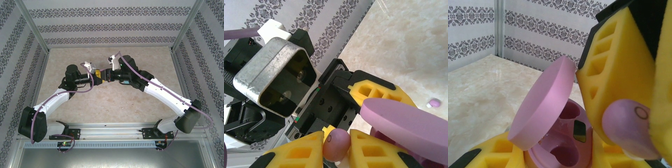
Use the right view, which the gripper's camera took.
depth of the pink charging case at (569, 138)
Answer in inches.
3.0 inches.
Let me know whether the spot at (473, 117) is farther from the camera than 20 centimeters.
Yes.
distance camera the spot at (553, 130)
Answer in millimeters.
76 millimeters.
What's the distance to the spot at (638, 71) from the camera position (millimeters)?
64 millimeters.
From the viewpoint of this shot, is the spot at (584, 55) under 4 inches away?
Yes.
